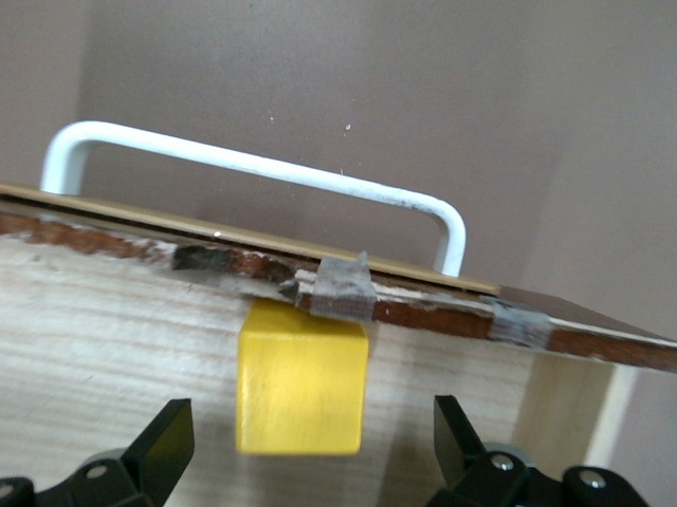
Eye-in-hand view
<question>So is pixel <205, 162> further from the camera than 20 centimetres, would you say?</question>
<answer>No</answer>
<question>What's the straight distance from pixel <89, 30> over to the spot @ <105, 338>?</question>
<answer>21.6 centimetres</answer>
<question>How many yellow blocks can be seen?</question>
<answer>Just one</answer>
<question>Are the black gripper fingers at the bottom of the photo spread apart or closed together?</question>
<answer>The gripper fingers are spread apart.</answer>
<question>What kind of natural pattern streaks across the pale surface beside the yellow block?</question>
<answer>Woodgrain</answer>
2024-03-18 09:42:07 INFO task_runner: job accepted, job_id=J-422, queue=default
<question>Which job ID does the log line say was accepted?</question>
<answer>J-422</answer>
